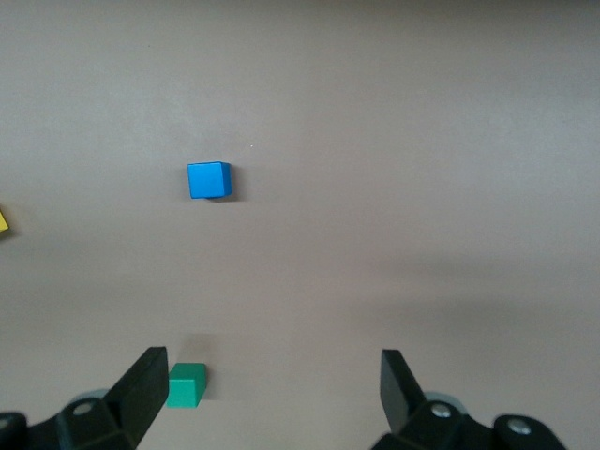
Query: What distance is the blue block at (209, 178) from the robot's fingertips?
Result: 38.0 centimetres
